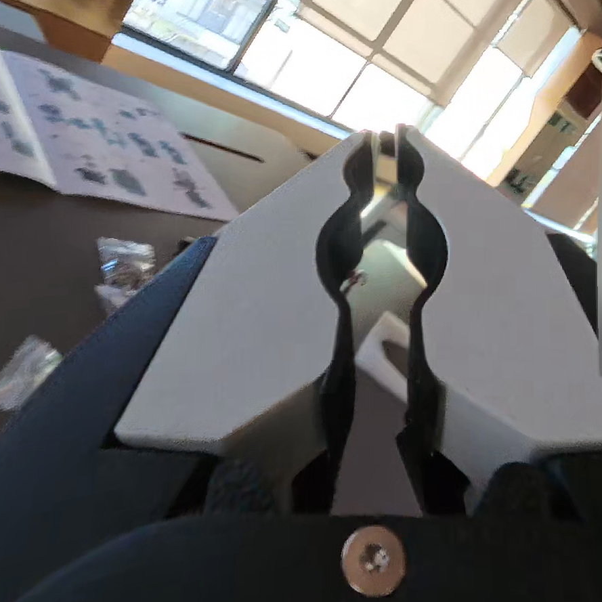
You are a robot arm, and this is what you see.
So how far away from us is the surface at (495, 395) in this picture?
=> 70 millimetres
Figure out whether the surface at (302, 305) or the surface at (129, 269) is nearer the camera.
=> The surface at (302, 305)
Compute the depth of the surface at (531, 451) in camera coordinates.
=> 65 millimetres
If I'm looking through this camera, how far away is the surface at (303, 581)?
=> 56 millimetres
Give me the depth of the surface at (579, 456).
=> 63 millimetres
